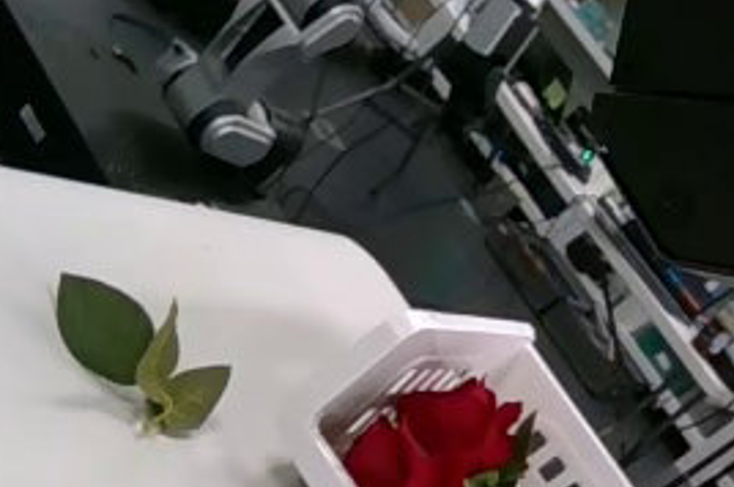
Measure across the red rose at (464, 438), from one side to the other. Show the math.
Actual size ≈ 5.8 cm
Opposite edges: (455, 390), (473, 478)
Size in the image = √((473 − 455)² + (478 − 390)²) = 90 px
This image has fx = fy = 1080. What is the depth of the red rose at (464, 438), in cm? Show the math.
Depth = focal length × actual size ÷ size in the image = 1080 × 5.8 ÷ 90 = 69.6 cm
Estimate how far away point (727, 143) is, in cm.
12.7
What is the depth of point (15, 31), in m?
2.174
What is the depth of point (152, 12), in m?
3.465
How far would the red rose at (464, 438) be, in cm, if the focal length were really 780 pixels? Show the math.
Depth = focal length × actual size ÷ size in the image = 780 × 5.8 ÷ 90 = 50.3 cm
